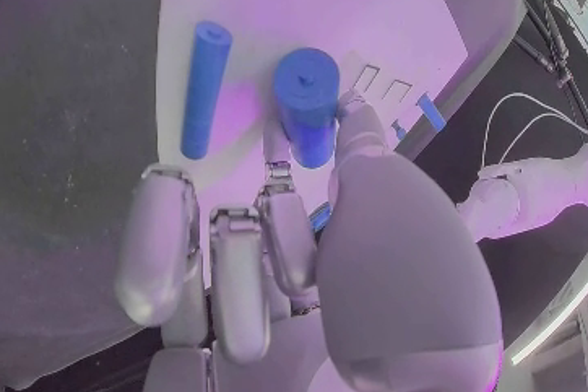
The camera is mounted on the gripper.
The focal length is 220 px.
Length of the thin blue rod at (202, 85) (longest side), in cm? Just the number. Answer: 4.8
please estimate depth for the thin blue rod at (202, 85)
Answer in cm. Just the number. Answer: 7.1
